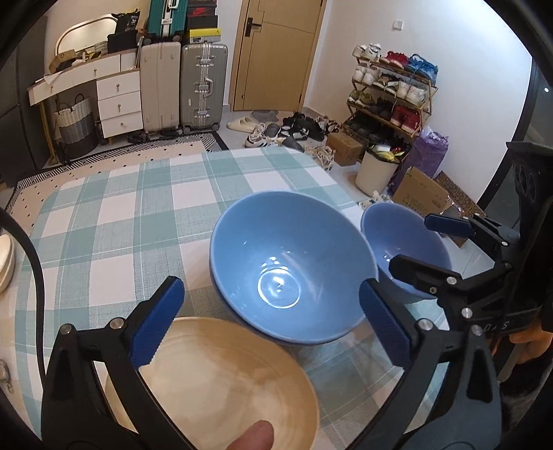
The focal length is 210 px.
Which one is more distant from the lens: pixel 178,99 or pixel 243,80? -> Pixel 243,80.
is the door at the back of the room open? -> No, the door looks shut.
Estimate how far from the lens the big blue bowl at 290,273 is. Round it. -> 0.3 metres.
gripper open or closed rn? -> Open
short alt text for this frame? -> Gripper over bowls on checkered tablecloth
